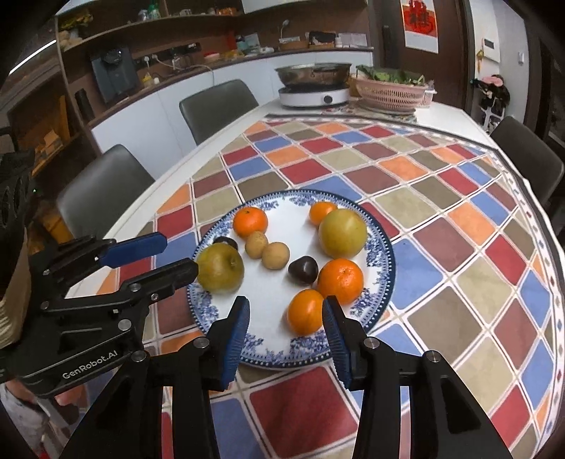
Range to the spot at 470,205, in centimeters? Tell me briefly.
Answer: Around 24.0 centimetres.
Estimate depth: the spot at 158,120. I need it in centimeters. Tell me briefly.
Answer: Close to 79.9 centimetres.
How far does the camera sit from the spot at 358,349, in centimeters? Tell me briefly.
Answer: Looks like 7.6 centimetres.
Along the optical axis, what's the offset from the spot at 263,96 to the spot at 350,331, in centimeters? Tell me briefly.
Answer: Estimated -139.4 centimetres.
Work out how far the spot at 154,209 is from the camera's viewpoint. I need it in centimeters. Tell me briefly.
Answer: Looks like 35.5 centimetres.
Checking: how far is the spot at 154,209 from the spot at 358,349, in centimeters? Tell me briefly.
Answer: Approximately 40.8 centimetres.
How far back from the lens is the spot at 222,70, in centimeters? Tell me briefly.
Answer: Around 103.4 centimetres.
